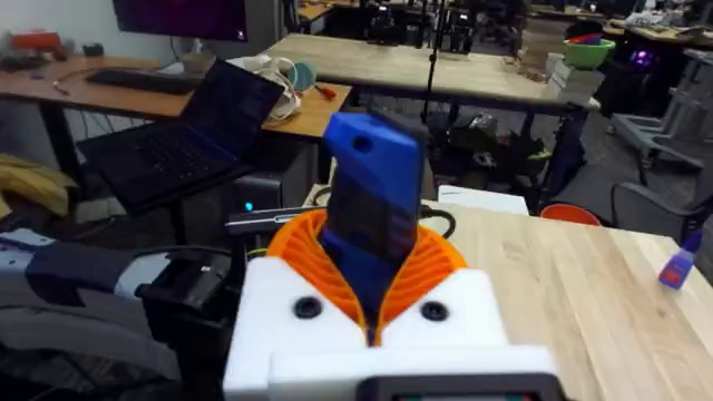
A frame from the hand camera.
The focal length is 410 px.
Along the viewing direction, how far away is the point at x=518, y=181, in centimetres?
265.1
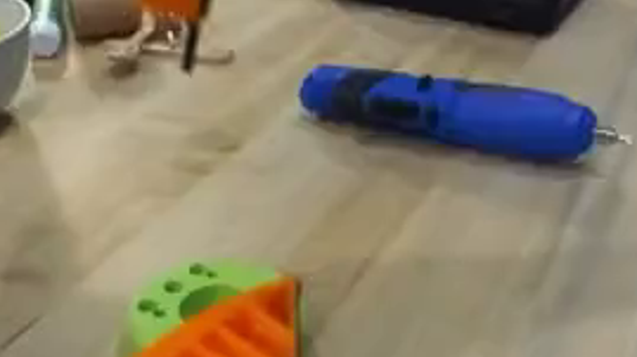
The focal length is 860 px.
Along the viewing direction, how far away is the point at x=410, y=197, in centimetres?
55.4
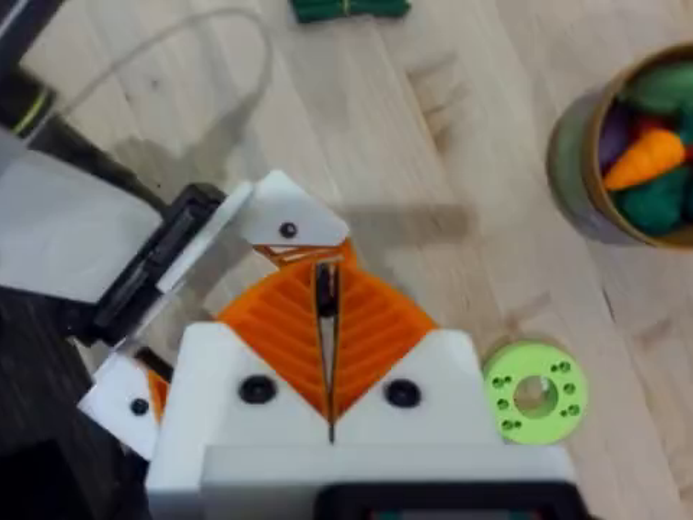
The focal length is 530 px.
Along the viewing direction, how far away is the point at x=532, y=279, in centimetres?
47.0
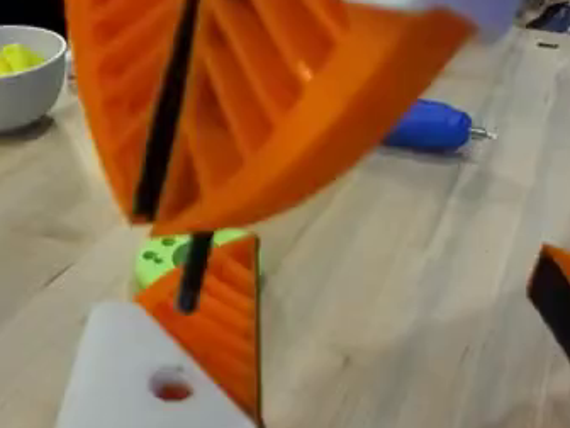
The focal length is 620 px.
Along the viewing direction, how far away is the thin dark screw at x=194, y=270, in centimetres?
12.4
